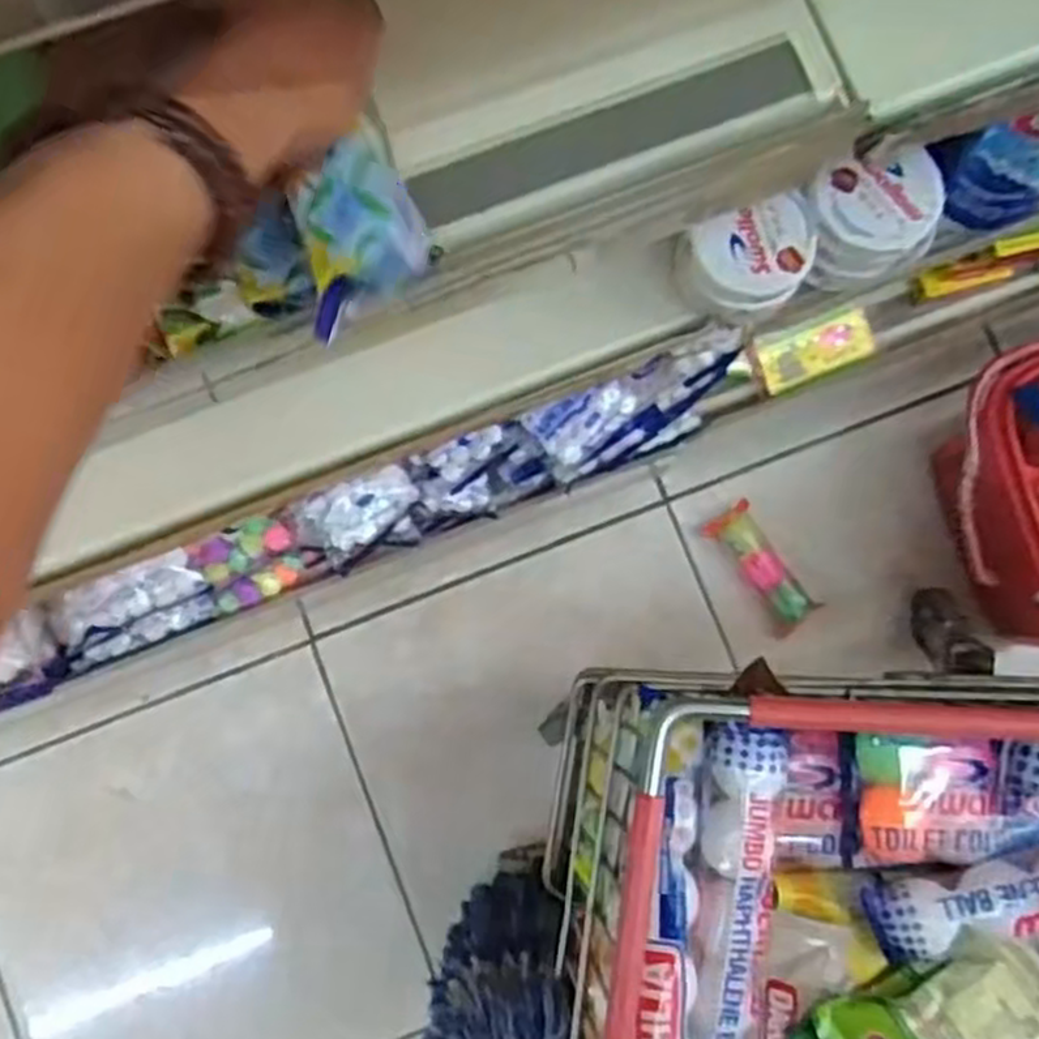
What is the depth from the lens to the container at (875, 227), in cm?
62.4
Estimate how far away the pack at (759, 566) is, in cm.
98.5
